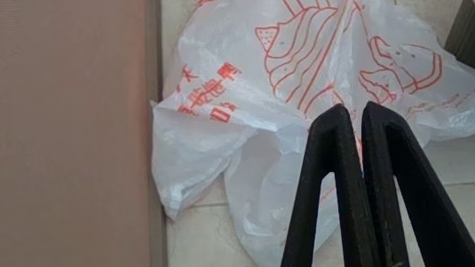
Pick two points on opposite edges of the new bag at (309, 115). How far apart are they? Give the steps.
Actual size ≈ 29.6 cm
Opposite edges: (228, 208), (404, 7)
Apparent size = sqrt((404 - 228)^2 + (208 - 7)^2) = 267 px
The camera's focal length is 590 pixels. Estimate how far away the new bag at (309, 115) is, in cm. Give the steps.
Distance from the camera = focal length * actual size / apparent size = 590 * 29.6 / 267 = 65.4 cm
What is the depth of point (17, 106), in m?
0.382
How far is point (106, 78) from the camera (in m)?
0.535
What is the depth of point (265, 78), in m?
0.642
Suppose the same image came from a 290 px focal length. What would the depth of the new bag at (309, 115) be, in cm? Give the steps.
Distance from the camera = focal length * actual size / apparent size = 290 * 29.6 / 267 = 32.1 cm
